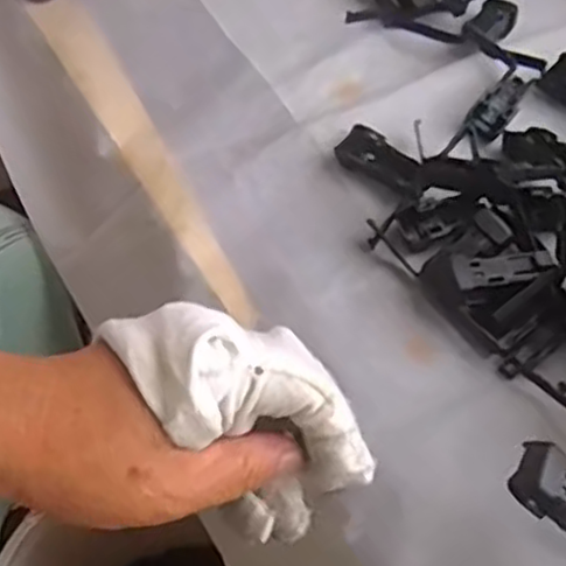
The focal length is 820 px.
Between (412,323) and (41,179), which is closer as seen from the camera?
(412,323)

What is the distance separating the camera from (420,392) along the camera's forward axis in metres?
0.356

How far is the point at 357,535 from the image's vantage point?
329 millimetres

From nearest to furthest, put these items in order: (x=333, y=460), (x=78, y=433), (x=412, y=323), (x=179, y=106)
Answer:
1. (x=78, y=433)
2. (x=333, y=460)
3. (x=412, y=323)
4. (x=179, y=106)

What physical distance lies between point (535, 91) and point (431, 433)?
22.0cm

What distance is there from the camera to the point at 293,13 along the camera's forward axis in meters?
0.498

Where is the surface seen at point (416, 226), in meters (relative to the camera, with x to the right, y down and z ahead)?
(0.064, -0.027, 0.405)

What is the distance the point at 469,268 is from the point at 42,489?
205mm

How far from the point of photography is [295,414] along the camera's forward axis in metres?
0.277

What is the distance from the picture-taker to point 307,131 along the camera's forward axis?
43.6cm

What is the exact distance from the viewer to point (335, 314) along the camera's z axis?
377 mm

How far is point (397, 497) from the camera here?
335 millimetres

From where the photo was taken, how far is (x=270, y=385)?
0.885ft

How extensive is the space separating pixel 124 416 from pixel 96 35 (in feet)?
0.978

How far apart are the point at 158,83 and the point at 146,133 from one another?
39 mm

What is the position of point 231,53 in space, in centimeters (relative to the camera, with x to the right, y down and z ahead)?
(-3.0, -13.2, 47.8)

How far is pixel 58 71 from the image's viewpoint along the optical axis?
466 millimetres

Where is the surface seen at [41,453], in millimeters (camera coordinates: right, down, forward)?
(-76, 54, 253)

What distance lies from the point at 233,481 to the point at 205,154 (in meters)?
0.200

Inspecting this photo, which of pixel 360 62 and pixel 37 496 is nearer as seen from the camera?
pixel 37 496

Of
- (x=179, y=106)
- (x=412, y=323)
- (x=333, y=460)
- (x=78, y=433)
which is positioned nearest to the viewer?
(x=78, y=433)

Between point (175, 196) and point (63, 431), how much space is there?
18.4cm

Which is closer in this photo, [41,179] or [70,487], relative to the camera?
[70,487]
